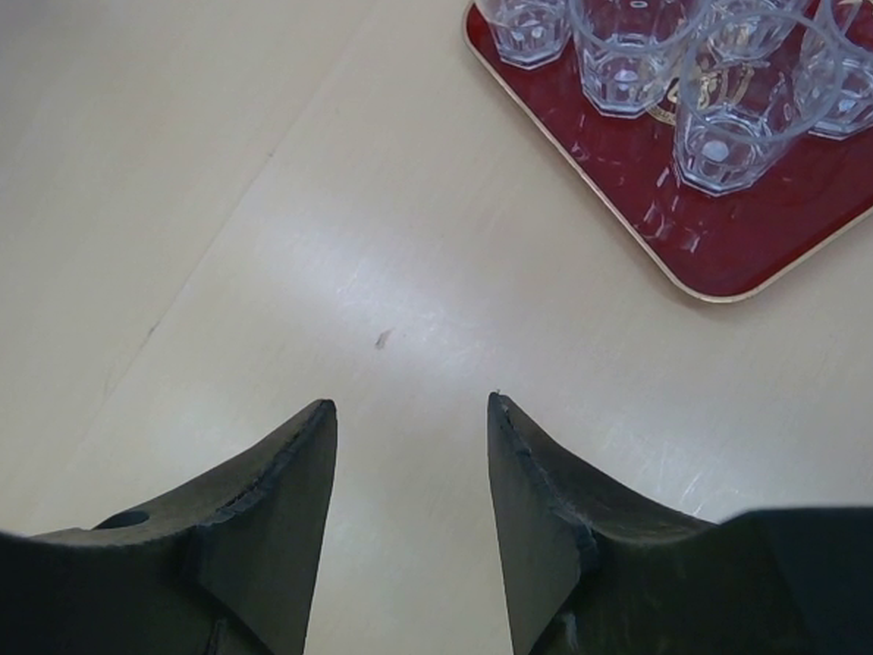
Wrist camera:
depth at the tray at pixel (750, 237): 29.8 centimetres.
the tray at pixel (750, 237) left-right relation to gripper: Right.
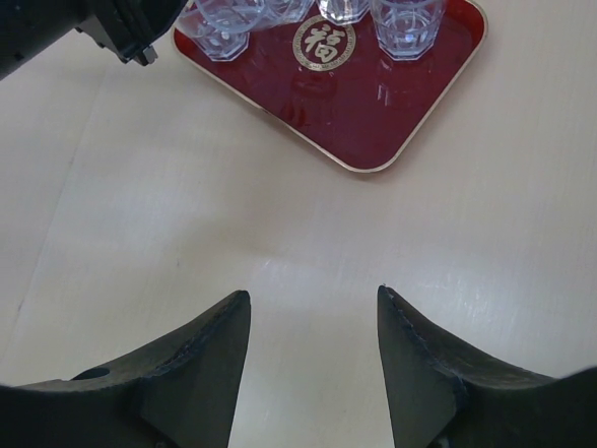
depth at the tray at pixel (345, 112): 33.1 centimetres.
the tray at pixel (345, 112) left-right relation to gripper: Right.
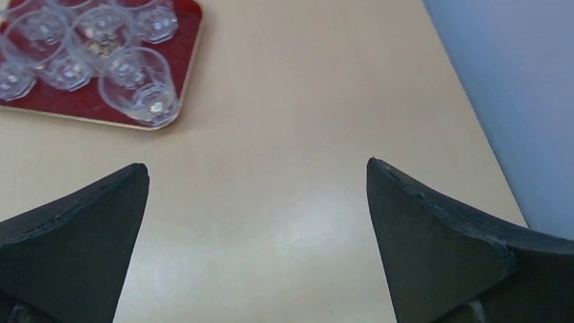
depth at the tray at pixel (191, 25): 44.2 centimetres.
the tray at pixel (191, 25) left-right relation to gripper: Left.
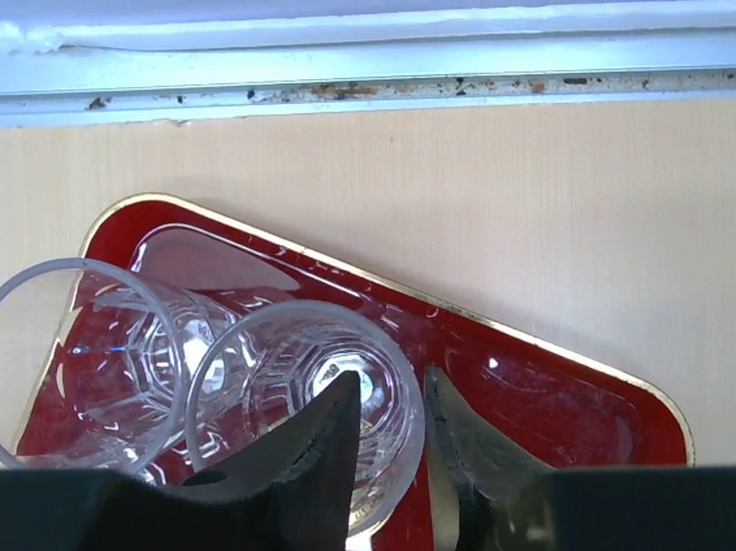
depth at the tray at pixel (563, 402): 19.8 centimetres.
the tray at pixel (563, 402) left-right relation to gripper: Right.
